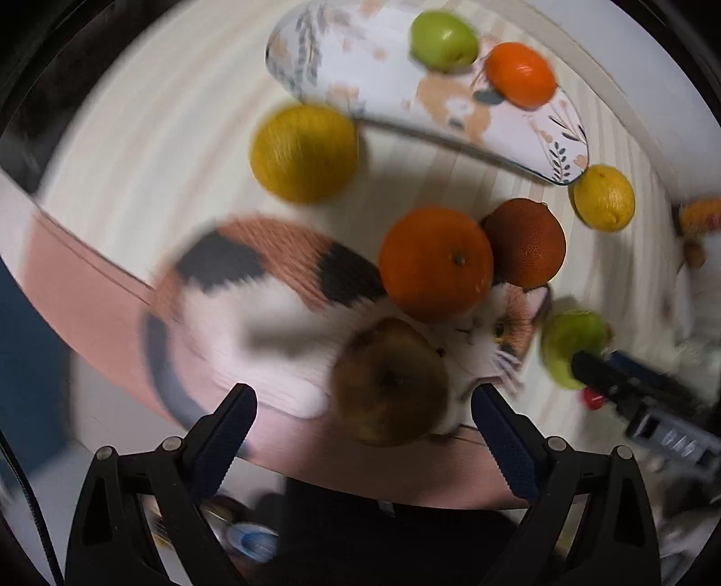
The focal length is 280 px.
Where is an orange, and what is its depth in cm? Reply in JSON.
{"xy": [436, 257], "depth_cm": 12.0}
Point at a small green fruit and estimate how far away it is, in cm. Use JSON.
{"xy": [569, 332], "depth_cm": 15.7}
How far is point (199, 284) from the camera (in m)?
0.148
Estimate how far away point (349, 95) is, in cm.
14.8
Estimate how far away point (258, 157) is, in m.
0.104
